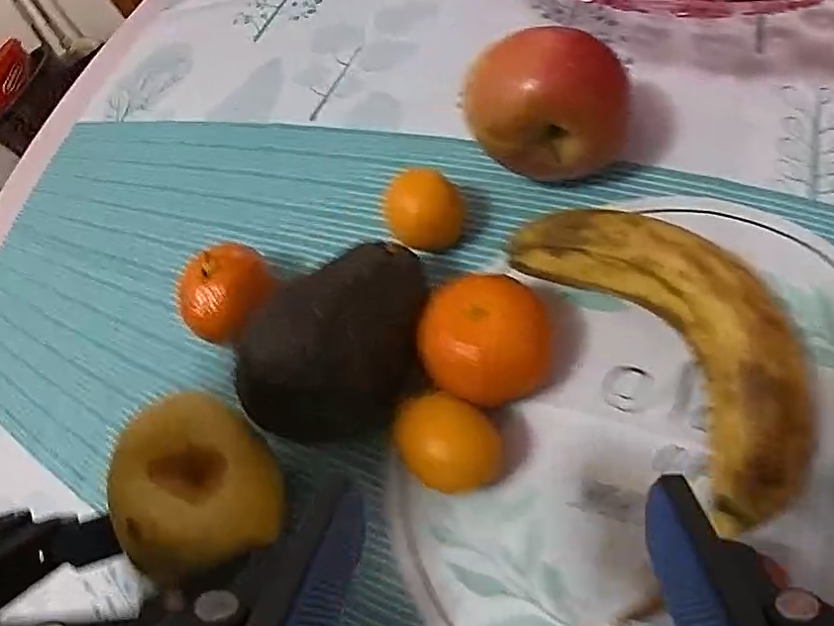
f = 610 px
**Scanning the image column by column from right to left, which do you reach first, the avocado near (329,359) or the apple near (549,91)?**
the apple

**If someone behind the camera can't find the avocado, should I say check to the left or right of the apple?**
left

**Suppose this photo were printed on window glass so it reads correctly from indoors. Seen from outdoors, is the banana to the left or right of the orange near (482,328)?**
left

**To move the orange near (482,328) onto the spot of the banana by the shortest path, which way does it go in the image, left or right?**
right

